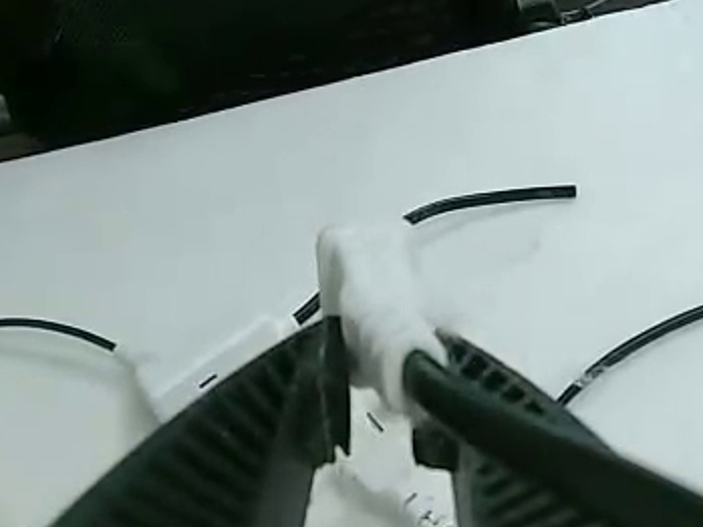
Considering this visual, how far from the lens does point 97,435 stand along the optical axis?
336 millimetres

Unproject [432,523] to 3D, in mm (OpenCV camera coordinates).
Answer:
(23, 74, 261)

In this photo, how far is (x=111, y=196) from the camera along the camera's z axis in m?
0.44

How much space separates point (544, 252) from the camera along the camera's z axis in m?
0.33

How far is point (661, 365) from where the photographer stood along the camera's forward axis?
28.3 cm

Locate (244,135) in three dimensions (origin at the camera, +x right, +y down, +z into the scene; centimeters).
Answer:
(-5.2, -6.3, 44.7)

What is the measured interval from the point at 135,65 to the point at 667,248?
520mm

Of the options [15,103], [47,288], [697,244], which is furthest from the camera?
[15,103]

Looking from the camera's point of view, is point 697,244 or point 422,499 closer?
point 422,499

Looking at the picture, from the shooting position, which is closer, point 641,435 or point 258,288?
point 641,435

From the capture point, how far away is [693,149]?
34.6cm

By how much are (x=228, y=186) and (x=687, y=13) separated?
228mm

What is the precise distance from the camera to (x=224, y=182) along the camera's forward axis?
42.5 centimetres

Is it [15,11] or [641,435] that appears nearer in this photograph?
[641,435]

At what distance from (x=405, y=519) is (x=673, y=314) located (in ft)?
0.36

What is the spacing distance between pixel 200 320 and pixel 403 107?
0.14 metres

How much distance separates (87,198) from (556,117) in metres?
0.23

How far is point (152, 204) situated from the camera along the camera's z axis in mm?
429

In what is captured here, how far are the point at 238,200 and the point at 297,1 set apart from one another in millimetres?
323

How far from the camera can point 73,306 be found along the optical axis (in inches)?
15.43

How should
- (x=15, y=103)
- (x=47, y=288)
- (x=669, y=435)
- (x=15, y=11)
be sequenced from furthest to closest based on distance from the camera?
(x=15, y=103), (x=15, y=11), (x=47, y=288), (x=669, y=435)

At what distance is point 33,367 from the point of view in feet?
1.23

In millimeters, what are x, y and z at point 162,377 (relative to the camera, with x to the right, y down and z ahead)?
(-61, 37, 302)
